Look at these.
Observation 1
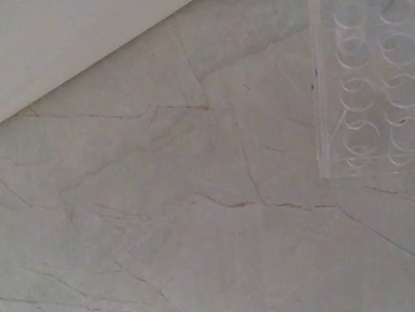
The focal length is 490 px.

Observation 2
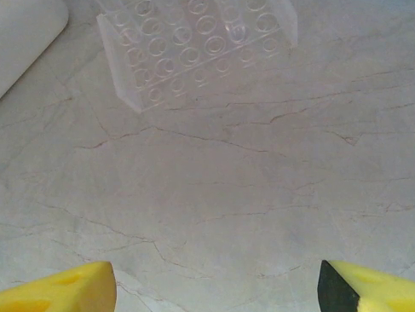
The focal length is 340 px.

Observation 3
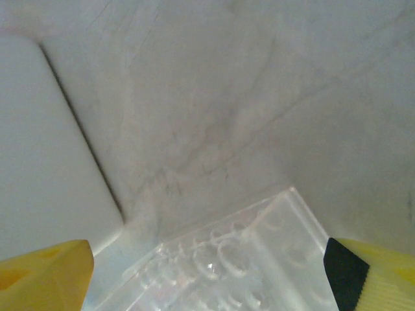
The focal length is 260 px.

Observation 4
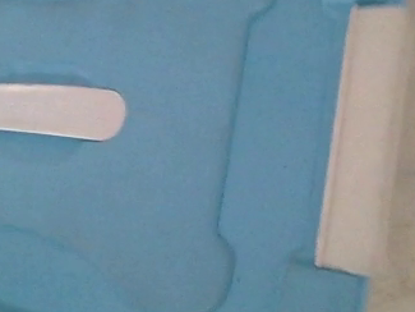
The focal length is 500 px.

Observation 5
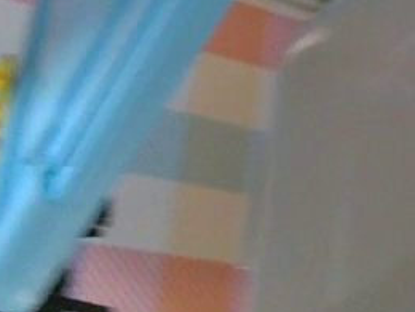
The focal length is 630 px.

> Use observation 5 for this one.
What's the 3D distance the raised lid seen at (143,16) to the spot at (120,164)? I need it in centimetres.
Close to 4.8 centimetres.
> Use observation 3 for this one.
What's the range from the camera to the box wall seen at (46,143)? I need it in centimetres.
About 19.4 centimetres from the camera.
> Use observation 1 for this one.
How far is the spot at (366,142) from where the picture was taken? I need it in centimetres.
I'd estimate 22.9 centimetres.
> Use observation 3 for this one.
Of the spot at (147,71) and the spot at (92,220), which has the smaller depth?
the spot at (147,71)
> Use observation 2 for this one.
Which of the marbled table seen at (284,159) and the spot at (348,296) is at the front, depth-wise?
It looks like the spot at (348,296) is nearer.
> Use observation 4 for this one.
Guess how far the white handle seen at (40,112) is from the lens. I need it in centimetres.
24.0 centimetres, roughly.
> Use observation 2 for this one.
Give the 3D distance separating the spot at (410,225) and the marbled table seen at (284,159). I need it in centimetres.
My estimate is 8.5 centimetres.
